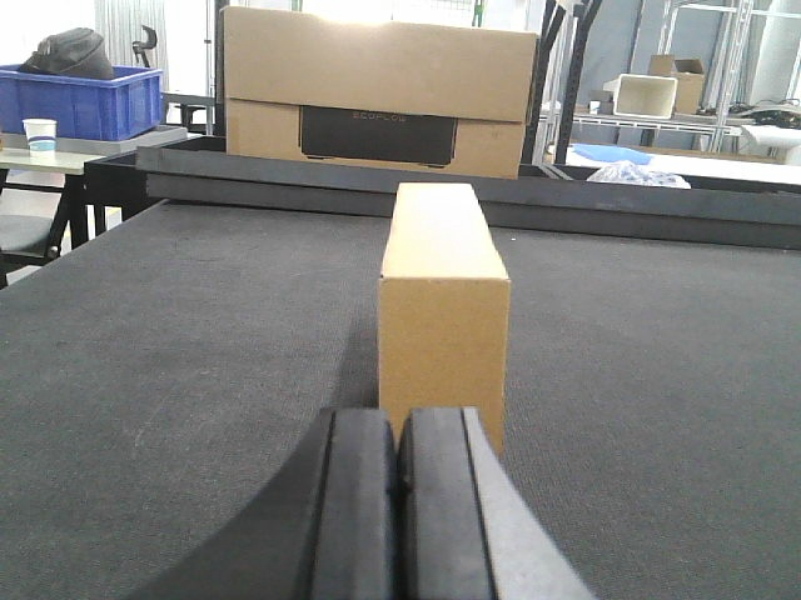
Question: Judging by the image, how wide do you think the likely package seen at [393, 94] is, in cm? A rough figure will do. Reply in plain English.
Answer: For the likely package seen at [393, 94], the width is 21 centimetres.

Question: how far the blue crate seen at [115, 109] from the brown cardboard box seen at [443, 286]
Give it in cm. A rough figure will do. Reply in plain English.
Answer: The real-world distance between the blue crate seen at [115, 109] and the brown cardboard box seen at [443, 286] is approximately 158 centimetres.

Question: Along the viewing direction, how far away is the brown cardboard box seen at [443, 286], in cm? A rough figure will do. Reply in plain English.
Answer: The brown cardboard box seen at [443, 286] has a depth from the camera of 26 centimetres.

